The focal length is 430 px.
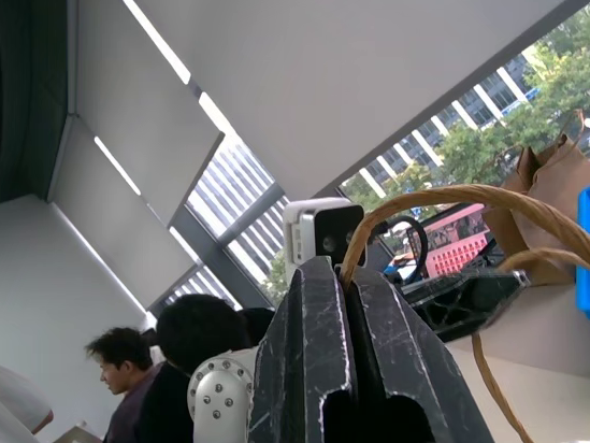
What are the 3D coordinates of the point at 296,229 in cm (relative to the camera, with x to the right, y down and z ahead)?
(0.1, 0.5, 25.0)

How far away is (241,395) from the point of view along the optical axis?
286 millimetres

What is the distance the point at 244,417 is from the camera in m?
0.280

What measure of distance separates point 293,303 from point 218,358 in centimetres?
24.6

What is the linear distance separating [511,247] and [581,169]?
7.15 inches

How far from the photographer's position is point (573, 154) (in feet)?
2.262

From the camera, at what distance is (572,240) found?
0.258 feet

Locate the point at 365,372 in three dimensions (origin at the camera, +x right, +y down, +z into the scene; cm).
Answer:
(1.1, 2.3, 6.3)

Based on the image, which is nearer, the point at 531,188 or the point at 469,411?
the point at 469,411

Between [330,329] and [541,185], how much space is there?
27.66 inches

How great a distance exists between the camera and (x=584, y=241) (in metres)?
0.078

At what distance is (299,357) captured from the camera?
0.205 feet

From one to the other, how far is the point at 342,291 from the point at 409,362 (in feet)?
0.066

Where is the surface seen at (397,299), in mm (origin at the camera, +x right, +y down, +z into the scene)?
(19, 14, 77)

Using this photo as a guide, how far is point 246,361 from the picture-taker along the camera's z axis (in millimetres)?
296

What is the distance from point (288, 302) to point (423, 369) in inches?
1.03

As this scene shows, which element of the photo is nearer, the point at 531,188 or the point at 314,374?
the point at 314,374

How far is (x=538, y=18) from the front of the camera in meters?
0.849

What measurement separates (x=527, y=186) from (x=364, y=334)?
73.4 centimetres

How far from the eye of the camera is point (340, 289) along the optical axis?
0.257 ft
